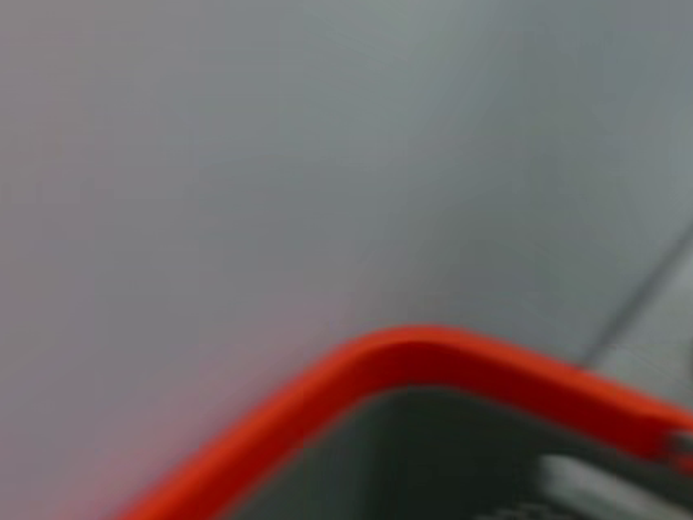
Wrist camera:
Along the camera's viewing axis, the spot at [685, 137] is 65.8 centimetres out.
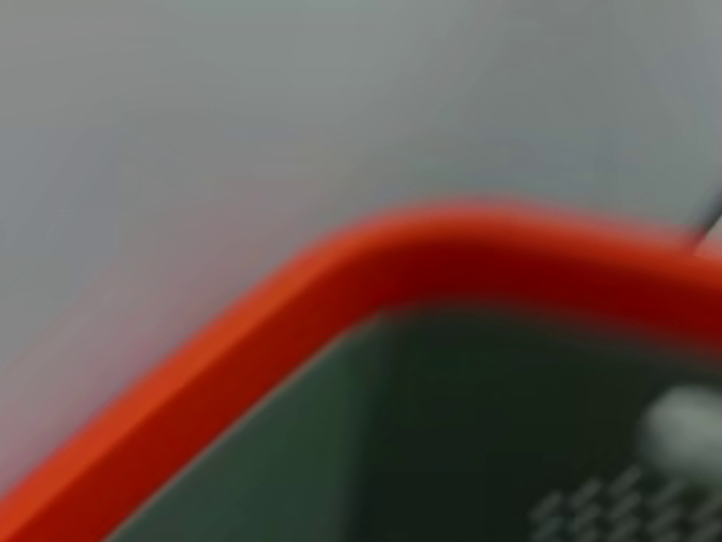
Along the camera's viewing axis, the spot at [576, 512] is 34.0 centimetres out.
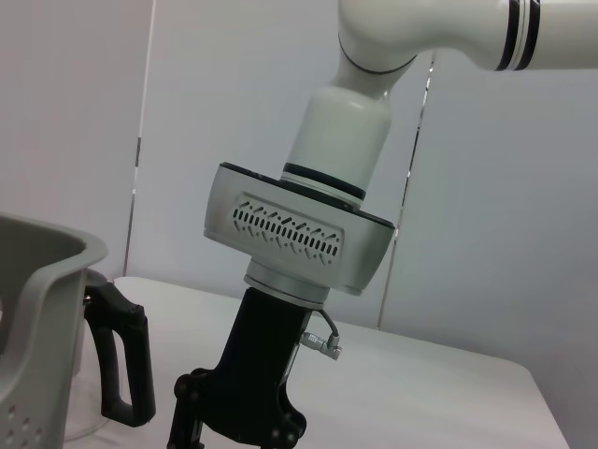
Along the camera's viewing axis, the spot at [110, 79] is 72.6 centimetres out.
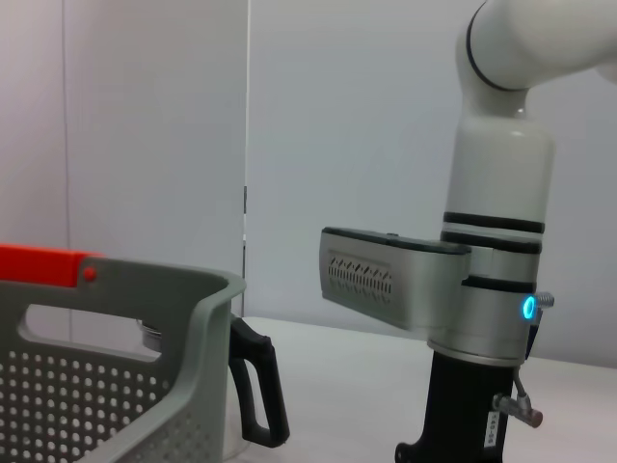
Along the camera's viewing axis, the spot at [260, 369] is 48.6 centimetres out.
